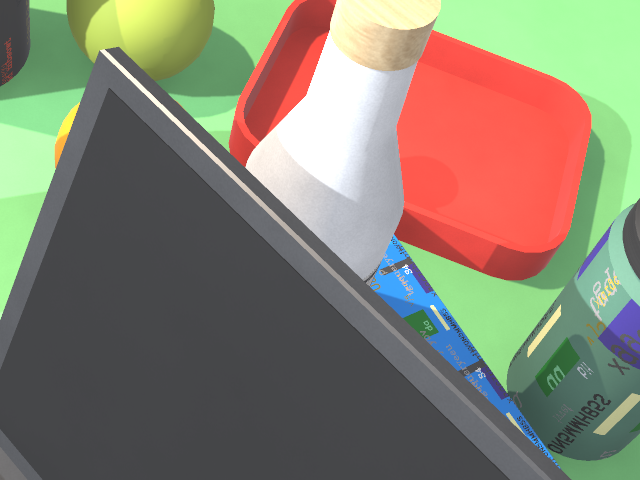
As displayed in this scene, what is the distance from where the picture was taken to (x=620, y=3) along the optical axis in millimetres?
705

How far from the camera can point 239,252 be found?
31.1 cm

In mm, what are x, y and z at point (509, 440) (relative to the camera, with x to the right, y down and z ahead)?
(50, 53, 273)

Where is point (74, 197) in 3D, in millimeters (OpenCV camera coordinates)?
(-84, -14, 350)

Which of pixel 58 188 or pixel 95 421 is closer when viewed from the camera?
pixel 58 188

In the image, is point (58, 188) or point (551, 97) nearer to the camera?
point (58, 188)

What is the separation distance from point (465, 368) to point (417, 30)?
8.01 inches

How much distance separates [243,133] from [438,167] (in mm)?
117

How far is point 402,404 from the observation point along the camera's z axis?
0.289 meters

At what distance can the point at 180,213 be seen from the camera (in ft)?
1.053

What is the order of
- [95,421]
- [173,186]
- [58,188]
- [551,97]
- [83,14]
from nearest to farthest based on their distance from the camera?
[173,186]
[58,188]
[95,421]
[83,14]
[551,97]

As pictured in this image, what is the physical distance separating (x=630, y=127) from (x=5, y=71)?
37.0 cm

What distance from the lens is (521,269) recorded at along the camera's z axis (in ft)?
1.766

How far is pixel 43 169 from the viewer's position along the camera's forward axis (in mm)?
524

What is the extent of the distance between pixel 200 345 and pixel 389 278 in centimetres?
16.3

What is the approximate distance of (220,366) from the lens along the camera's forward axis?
1.082 feet

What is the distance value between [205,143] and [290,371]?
0.242ft

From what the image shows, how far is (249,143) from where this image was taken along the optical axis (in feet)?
1.740

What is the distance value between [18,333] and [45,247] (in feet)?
0.146

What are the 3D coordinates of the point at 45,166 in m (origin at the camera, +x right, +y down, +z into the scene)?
(-0.140, -0.038, 0.526)

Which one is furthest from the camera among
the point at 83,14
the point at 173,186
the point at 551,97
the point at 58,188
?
the point at 551,97

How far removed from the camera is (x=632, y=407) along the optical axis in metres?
0.440
